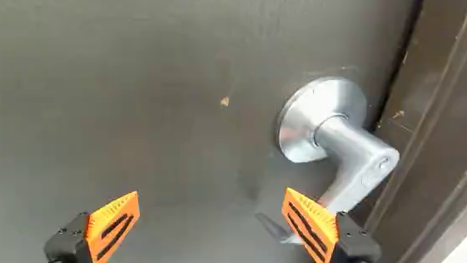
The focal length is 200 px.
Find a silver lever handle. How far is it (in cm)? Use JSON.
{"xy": [322, 118], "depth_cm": 17.5}
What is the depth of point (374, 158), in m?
0.133
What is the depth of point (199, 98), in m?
0.169
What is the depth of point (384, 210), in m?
0.211
